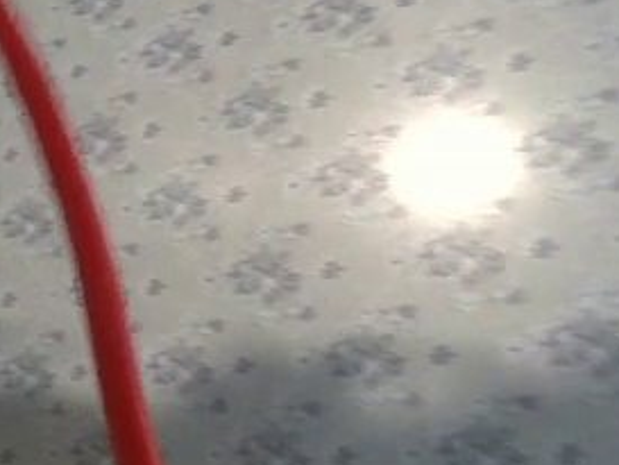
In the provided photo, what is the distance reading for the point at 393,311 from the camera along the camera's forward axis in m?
0.568

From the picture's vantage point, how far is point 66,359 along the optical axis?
2.085 feet

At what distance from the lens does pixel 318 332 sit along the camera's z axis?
1.907ft

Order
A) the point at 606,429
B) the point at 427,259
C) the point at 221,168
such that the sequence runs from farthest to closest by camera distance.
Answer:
the point at 221,168 → the point at 427,259 → the point at 606,429

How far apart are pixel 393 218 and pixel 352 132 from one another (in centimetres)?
6.4

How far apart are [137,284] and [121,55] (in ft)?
0.575

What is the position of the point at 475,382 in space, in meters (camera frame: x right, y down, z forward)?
(0.096, 0.088, 0.548)

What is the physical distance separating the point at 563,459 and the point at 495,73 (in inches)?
9.12

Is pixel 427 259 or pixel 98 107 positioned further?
pixel 98 107

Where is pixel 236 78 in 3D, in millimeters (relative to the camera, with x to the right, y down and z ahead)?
(-52, -109, 623)

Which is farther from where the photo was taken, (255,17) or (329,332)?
(255,17)

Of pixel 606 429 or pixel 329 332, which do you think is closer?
pixel 606 429

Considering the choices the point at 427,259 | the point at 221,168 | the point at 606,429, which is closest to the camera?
the point at 606,429

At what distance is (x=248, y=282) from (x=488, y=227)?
15.9 centimetres

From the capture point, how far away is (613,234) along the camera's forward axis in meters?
0.537

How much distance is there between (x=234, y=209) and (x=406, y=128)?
128mm

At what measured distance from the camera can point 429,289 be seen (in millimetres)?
563

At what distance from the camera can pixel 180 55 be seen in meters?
0.639

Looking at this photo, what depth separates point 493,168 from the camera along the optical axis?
1.842 ft

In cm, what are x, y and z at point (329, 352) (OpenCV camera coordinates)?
(1.1, 7.6, 57.7)

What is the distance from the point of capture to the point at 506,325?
1.795 feet

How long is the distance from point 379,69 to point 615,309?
0.674ft

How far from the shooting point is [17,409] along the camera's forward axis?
2.110ft
